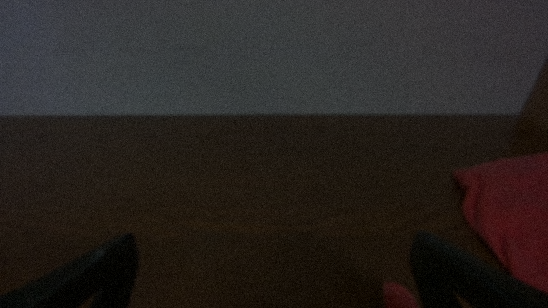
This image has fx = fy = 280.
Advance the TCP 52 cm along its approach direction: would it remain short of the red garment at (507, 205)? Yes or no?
no
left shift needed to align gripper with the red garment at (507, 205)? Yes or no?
no
